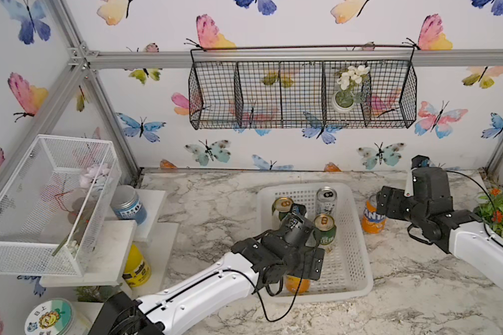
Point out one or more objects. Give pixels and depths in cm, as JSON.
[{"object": "silver drink can", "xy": [326, 196], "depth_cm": 97.5}, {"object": "potted flower plant", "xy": [492, 209], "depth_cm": 92.6}, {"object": "white flowers in vase", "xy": [350, 80], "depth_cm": 90.5}]
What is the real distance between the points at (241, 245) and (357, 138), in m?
0.679
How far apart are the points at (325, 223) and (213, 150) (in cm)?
47.4
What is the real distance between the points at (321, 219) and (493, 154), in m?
0.655
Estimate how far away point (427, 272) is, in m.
0.999
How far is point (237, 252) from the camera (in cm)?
59.8
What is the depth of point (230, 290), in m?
0.547
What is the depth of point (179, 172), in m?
1.256
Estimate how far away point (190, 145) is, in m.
1.198
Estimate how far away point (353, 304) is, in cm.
94.1
